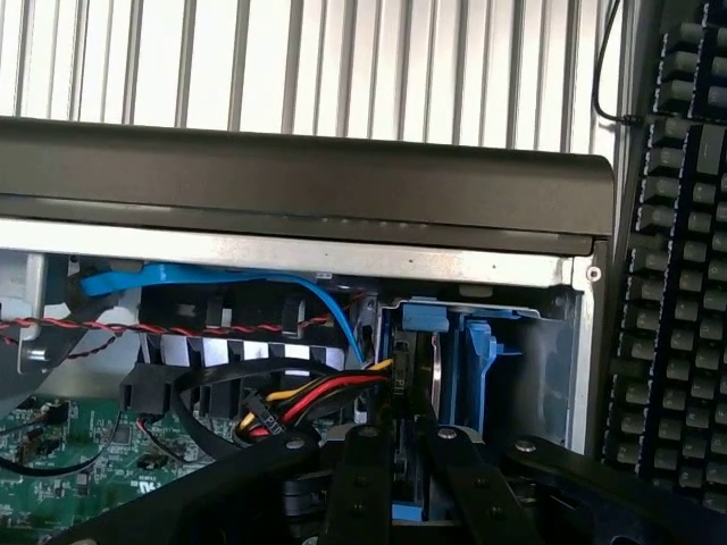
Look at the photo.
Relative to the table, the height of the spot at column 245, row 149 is 17.0 cm.
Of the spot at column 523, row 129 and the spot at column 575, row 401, the spot at column 575, row 401 is higher.
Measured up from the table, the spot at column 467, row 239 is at 16.9 cm.
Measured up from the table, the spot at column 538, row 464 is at 22.2 cm.
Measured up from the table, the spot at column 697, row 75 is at 3.5 cm.
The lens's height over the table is 31.9 cm.
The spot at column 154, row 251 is 16.9 cm above the table.
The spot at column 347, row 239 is 16.8 cm above the table.
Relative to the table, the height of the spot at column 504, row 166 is 16.9 cm.
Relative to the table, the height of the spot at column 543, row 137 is 0.0 cm.
